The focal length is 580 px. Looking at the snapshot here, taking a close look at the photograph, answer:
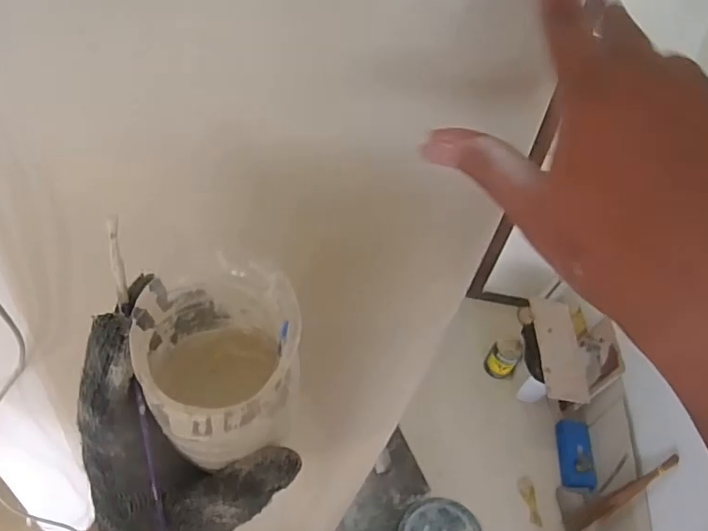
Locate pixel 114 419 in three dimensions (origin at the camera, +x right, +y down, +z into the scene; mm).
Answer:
(-113, 72, 248)

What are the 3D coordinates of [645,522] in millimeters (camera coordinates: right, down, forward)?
(1247, 950, 1963)

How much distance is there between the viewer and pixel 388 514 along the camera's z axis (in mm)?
1855

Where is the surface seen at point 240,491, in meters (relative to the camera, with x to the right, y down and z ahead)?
(-0.055, 0.111, 0.265)

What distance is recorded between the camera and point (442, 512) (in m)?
1.66

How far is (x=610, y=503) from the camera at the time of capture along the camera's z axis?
222.3cm

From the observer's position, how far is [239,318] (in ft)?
1.03

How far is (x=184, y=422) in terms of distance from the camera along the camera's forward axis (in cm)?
24.2

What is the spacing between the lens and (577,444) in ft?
8.42

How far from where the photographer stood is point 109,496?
0.875ft

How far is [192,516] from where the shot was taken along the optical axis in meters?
0.27

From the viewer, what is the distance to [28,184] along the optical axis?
32.3cm
